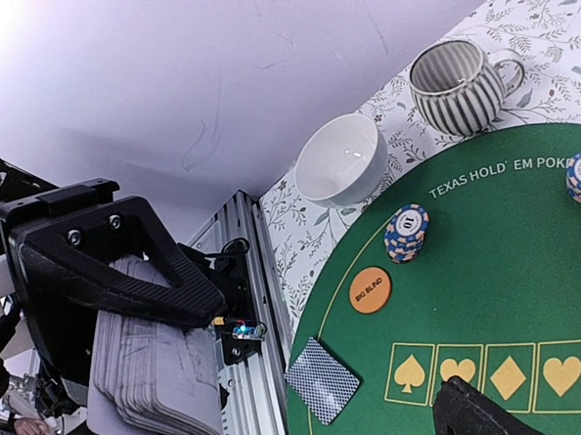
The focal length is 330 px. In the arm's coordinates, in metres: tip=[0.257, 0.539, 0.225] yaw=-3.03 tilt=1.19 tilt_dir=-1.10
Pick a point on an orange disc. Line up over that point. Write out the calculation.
Orange disc: pixel (370, 290)
Spot straight below the gripper: (467, 403)
Gap right in the image ≈ -0.077 m
Gap up in the image ≈ 0.130 m
Image right, in the arm's axes = (cos(yaw), sin(yaw)) = (cos(-3.03), sin(-3.03)) = (-0.994, -0.111)
Image up, in the arm's axes = (-sin(yaw), cos(yaw)) = (0.111, -0.994)
Move = gap right · image right + gap up · image up = -0.077 · (-0.994, -0.111) + 0.130 · (0.111, -0.994) = (0.091, -0.121) m
New position = tip + move = (0.257, 0.539) + (0.091, -0.121) = (0.348, 0.418) m
Distance to move = √(0.091² + (-0.121)²) = 0.151 m
Already lined up (within 0.02 m)? 0.151 ≥ 0.02, so no
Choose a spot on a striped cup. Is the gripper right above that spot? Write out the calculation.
Striped cup: pixel (459, 88)
Spot straight below the gripper: (467, 403)
Gap right in the image ≈ 0.094 m (measured in the arm's xy plane; from this camera angle, the point appears left of the landing spot)
Gap up in the image ≈ 0.248 m
Image right, in the arm's axes = (cos(yaw), sin(yaw)) = (cos(-3.03), sin(-3.03)) = (-0.994, -0.111)
Image up, in the arm's axes = (-sin(yaw), cos(yaw)) = (0.111, -0.994)
Move = gap right · image right + gap up · image up = 0.094 · (-0.994, -0.111) + 0.248 · (0.111, -0.994) = (-0.066, -0.257) m
New position = tip + move = (0.257, 0.539) + (-0.066, -0.257) = (0.191, 0.282) m
Distance to move = √((-0.066)² + (-0.257)²) = 0.265 m
Lined up (within 0.02 m)? 0.265 ≥ 0.02, so no
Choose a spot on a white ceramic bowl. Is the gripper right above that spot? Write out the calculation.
White ceramic bowl: pixel (341, 161)
Spot straight below the gripper: (467, 403)
Gap right in the image ≈ -0.072 m
Gap up in the image ≈ 0.294 m
Image right, in the arm's axes = (cos(yaw), sin(yaw)) = (cos(-3.03), sin(-3.03)) = (-0.994, -0.111)
Image up, in the arm's axes = (-sin(yaw), cos(yaw)) = (0.111, -0.994)
Move = gap right · image right + gap up · image up = -0.072 · (-0.994, -0.111) + 0.294 · (0.111, -0.994) = (0.104, -0.284) m
New position = tip + move = (0.257, 0.539) + (0.104, -0.284) = (0.361, 0.255) m
Distance to move = √(0.104² + (-0.284)²) = 0.302 m
Lined up (within 0.02 m)? 0.302 ≥ 0.02, so no
